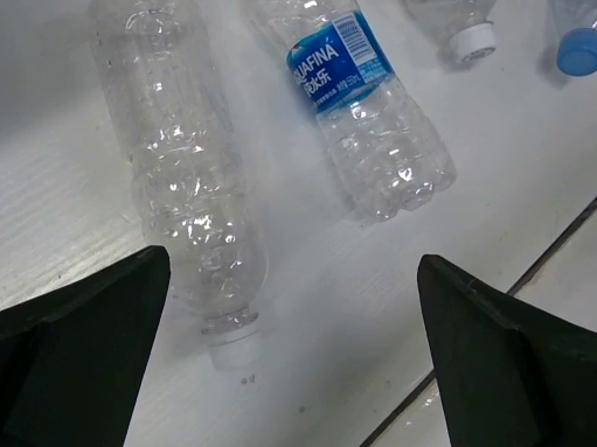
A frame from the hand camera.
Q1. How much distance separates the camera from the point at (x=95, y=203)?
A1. 27.1 cm

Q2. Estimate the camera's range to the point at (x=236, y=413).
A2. 28.1 cm

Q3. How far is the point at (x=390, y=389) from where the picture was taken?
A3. 31.0 cm

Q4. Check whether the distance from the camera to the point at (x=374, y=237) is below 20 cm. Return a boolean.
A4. False

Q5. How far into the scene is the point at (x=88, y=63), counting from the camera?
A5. 27.7 cm

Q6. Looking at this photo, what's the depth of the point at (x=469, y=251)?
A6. 33.9 cm

